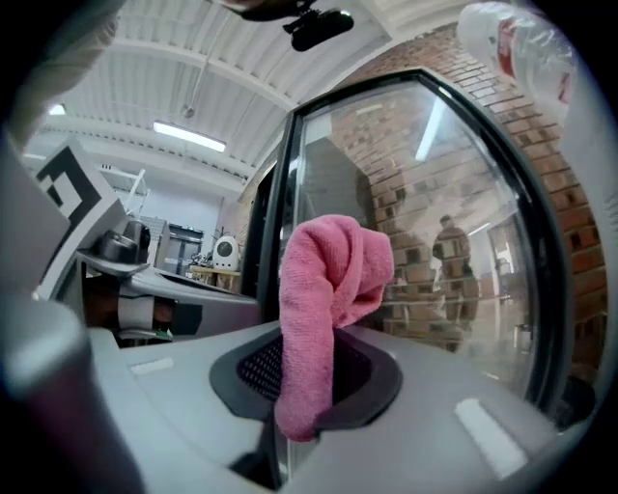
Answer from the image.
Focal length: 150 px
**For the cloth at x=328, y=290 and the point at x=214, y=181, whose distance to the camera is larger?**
The point at x=214, y=181

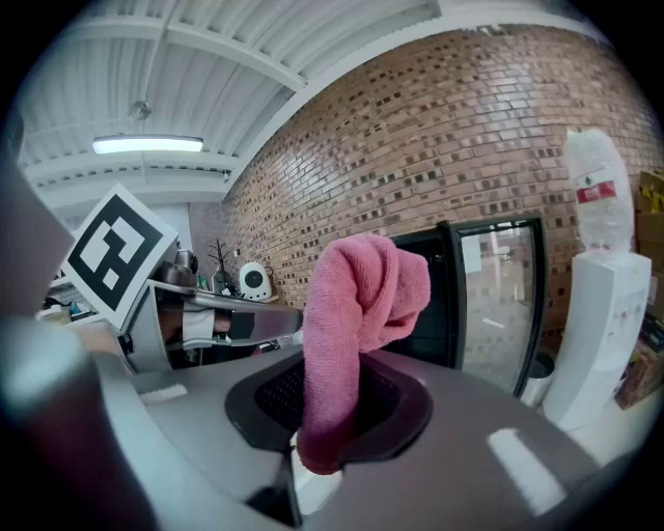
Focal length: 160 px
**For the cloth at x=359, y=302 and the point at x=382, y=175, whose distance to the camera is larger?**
The point at x=382, y=175

